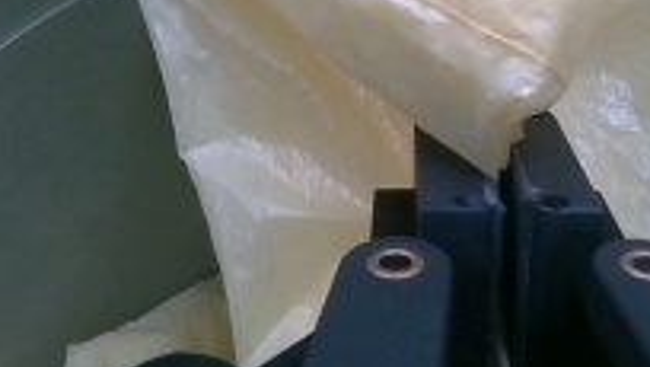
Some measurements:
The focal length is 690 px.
1. Tell me: the point at (132, 23) or the point at (129, 346), which is nearer the camera?
The point at (132, 23).
2. camera distance: the point at (425, 129) less than the point at (103, 250)?
Yep.
3. Give me the depth of the point at (109, 221). Report lengths in centimetres.
21.0 cm.
4. Work out how far the point at (600, 164) is from the point at (109, 221). Report lengths in centimetres.
14.3 cm.
5. The point at (600, 164) is how far from the camera in centimetres?
11.9 cm.
6. From where this photo was taken, how far away is the point at (355, 180) in centimetres?
13.0 cm.
